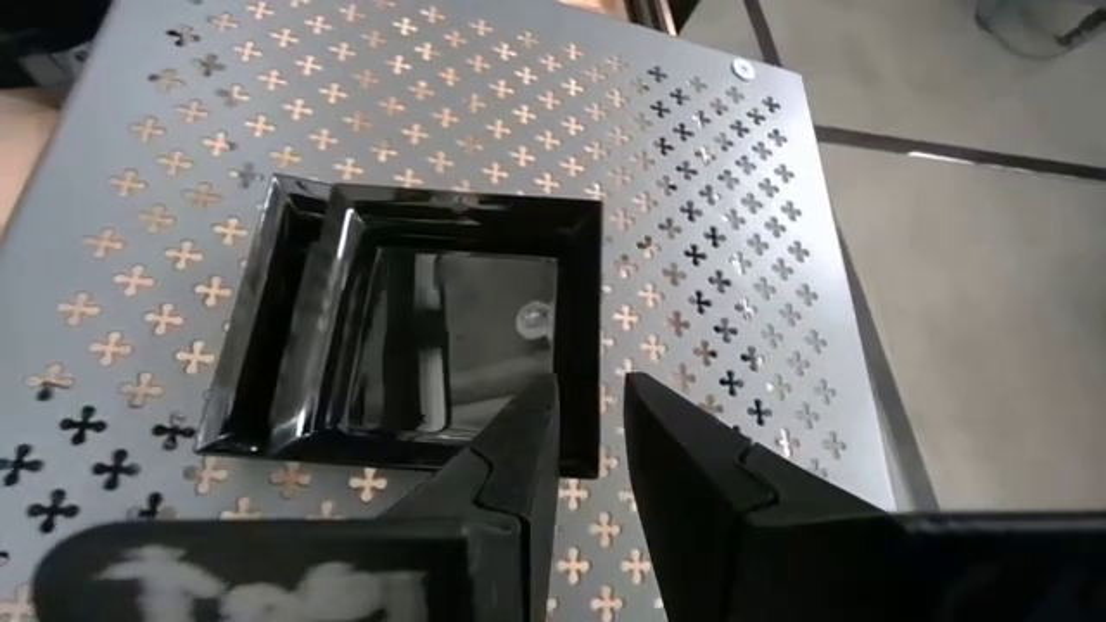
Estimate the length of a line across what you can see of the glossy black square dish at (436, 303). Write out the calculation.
Actual size ≈ 6.3 cm
Edges: (396, 466), (418, 190)
Apparent size = sqrt((418 - 396)^2 + (466 - 190)^2) = 277 px
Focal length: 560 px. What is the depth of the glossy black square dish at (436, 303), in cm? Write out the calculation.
Depth = focal length * actual size / apparent size = 560 * 6.3 / 277 = 12.7 cm
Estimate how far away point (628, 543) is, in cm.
14.3
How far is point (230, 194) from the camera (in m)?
0.14
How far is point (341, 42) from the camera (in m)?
0.16
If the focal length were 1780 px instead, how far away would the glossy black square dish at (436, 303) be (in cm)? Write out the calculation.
Depth = focal length * actual size / apparent size = 1780 * 6.3 / 277 = 40.5 cm
